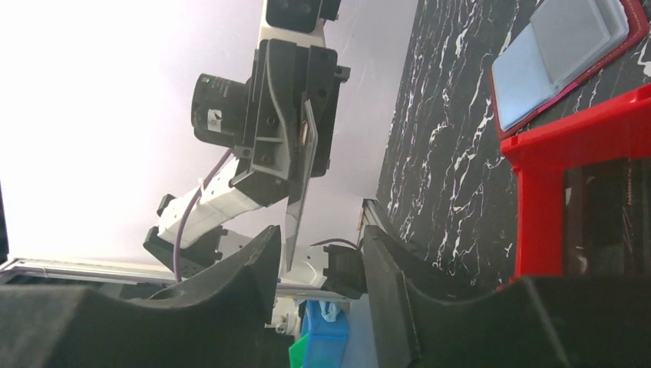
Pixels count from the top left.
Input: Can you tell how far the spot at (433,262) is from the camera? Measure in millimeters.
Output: 506 millimeters
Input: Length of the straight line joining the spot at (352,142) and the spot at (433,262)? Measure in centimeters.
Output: 44.5 centimeters
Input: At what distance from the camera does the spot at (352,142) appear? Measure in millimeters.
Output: 873 millimeters
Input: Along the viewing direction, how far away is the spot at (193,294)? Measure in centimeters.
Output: 7.1 centimeters
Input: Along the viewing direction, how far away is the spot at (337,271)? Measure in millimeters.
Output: 592 millimeters
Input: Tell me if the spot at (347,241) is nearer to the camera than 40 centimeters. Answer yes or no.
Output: no
